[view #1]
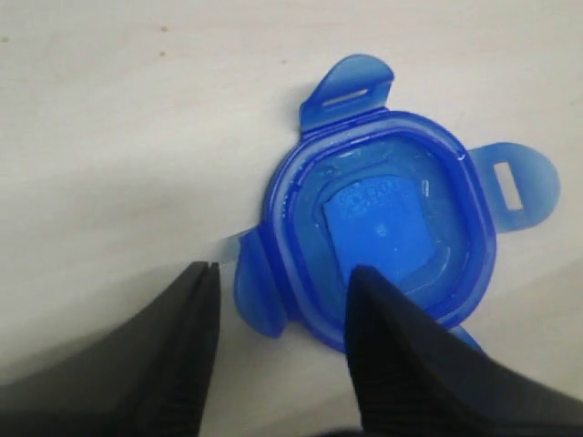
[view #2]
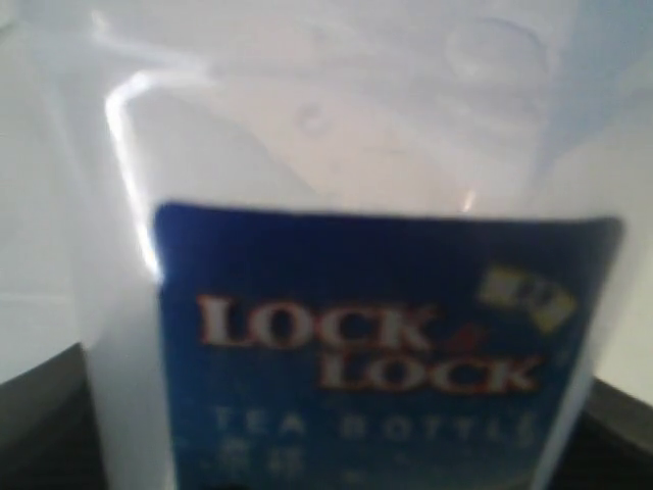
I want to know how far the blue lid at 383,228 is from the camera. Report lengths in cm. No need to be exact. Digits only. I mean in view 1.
16

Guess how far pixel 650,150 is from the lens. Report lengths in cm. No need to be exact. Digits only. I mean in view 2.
29

